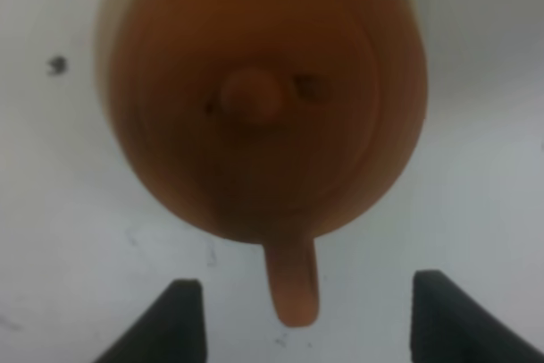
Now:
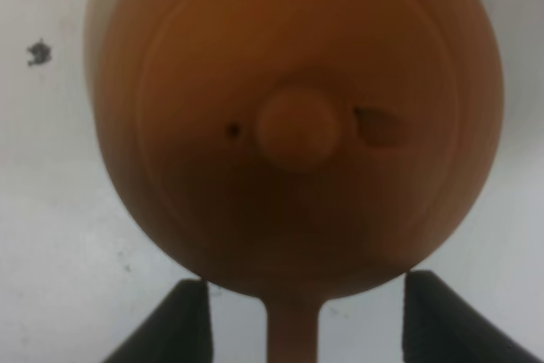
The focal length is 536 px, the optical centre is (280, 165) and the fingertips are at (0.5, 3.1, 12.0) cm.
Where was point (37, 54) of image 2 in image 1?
[56, 66]
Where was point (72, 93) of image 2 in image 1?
[86, 97]
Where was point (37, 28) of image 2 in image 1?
[54, 43]
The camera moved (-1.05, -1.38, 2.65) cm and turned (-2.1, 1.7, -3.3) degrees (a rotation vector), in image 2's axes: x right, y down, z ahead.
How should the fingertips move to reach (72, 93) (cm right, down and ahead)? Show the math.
Same point in image 1: (86, 97)
Lens distortion: small
Without the rotation = (86, 97) rotated by (2.1, -1.7, 3.3) degrees = (72, 64)
Disparity in y = 64 - 93 = -29 px
Pixels from centre = 64 - 165 = -101 px
Depth = (focal length * move down - pixels from centre * move ahead) / disparity = (536 * (-1.38) - (-101) * 2.65) / (-29) = (-739.68 - (-267.65)) / (-29) = -472.03 / (-29) = 16.3 cm
Right of the camera ≈ -6.2 cm
Down from the camera ≈ -2.1 cm
Offset = (right, down, depth) - fingertips = (-6.2, -2.1, 16.3) - (0.5, 3.1, 12.0) = (-6.7, -5.2, 4.3) cm
If I closed now, would that point be between the fingertips? no
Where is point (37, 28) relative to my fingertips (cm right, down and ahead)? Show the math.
Same point in image 1: (54, 43)
Lens distortion: small
Without the rotation = (54, 43) rotated by (2.1, -1.7, 3.3) degrees = (41, 7)
Disparity in y = 7 - 28 = -21 px
Pixels from centre = 7 - 165 = -158 px
Depth = (focal length * move down - pixels from centre * move ahead) / disparity = (536 * (-1.38) - (-158) * 2.65) / (-21) = (-739.68 - (-418.7)) / (-21) = -320.98 / (-21) = 15.3 cm
Right of the camera ≈ -6.8 cm
Down from the camera ≈ -3.8 cm
Offset = (right, down, depth) - fingertips = (-6.8, -3.8, 15.3) - (0.5, 3.1, 12.0) = (-7.3, -6.9, 3.3) cm
If I closed now, would that point be between the fingertips? no
